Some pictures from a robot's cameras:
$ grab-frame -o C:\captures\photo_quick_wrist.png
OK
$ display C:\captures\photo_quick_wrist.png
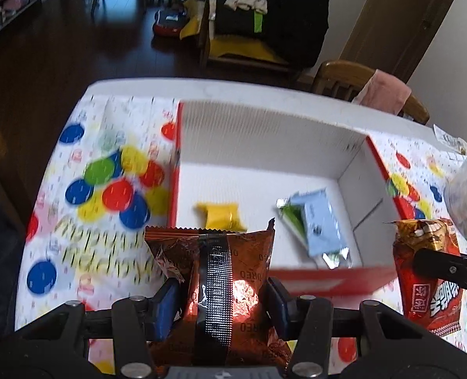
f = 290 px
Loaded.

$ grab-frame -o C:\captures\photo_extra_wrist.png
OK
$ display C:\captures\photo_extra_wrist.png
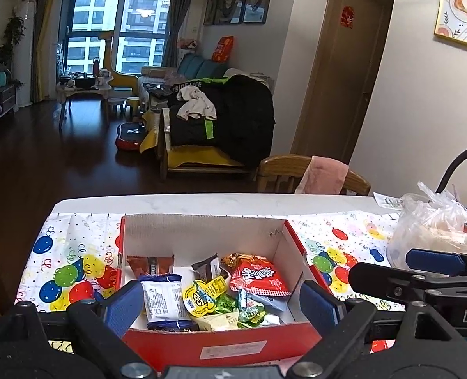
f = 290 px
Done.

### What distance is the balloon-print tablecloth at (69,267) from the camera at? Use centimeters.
approx. 43.4 cm

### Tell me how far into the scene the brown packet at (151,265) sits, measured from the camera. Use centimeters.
approx. 41.5 cm

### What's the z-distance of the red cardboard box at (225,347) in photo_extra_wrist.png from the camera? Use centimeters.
approx. 30.2 cm

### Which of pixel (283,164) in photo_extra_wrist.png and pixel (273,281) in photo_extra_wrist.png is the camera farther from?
pixel (283,164) in photo_extra_wrist.png

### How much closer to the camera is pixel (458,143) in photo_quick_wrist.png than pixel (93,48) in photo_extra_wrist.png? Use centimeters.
323.9 cm

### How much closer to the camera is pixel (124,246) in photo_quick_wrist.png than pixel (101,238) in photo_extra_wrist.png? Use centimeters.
20.1 cm

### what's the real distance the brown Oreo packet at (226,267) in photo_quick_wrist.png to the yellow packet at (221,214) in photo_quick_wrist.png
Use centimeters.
approx. 22.4 cm

